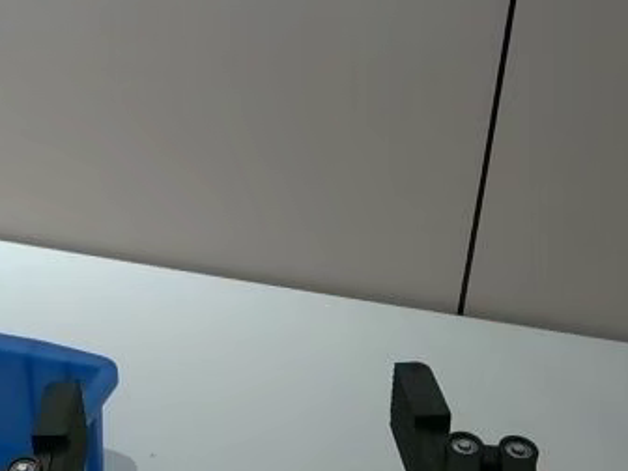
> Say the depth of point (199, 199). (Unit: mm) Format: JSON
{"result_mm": 600}
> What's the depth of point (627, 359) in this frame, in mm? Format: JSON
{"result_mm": 557}
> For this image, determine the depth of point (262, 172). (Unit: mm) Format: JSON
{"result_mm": 581}
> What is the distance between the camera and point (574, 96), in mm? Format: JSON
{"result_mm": 515}
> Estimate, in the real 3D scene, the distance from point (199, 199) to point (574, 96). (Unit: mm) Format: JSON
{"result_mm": 288}
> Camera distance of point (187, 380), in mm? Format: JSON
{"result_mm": 489}
